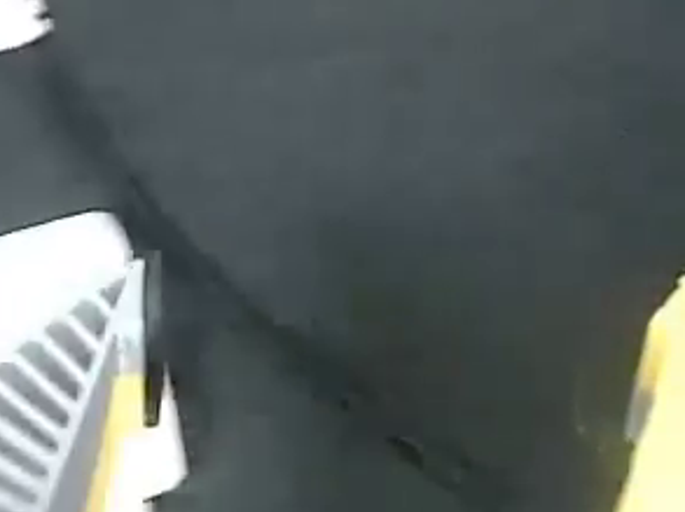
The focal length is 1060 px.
Taking 400 mm as the threshold, is the spot at <499, 379> beyond it from the camera? Reply YES or NO.
Answer:
NO
Taking 400 mm as the threshold, is the spot at <517, 38> beyond it from the camera? Reply YES or NO.
Answer:
NO
Taking 100 mm as the threshold, is the spot at <461, 375> beyond it from the camera? Reply YES or NO.
Answer:
YES
Taking 400 mm as the threshold, is the spot at <396, 386> beyond it from the camera? Reply YES or NO.
Answer:
NO
Taking 100 mm as the threshold, is the spot at <676, 195> beyond it from the camera? Reply YES or NO.
Answer:
YES
Taking 82 mm as the threshold, is the spot at <506, 47> beyond it from the camera? Reply YES or NO.
Answer:
YES
